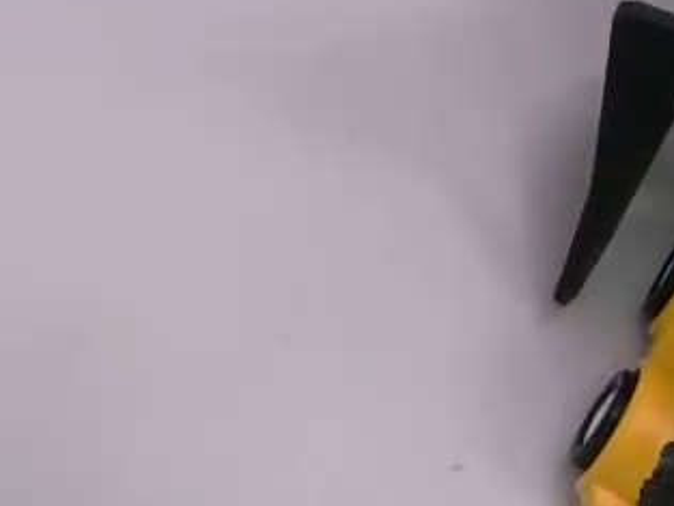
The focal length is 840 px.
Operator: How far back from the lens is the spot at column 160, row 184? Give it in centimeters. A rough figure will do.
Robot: ~26 centimeters.
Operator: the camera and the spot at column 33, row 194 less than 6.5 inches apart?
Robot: No.
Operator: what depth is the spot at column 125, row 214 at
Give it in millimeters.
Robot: ~249 millimeters.
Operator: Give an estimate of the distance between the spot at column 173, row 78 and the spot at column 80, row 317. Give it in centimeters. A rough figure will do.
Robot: ~9 centimeters.
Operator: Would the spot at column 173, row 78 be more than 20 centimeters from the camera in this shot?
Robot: Yes.
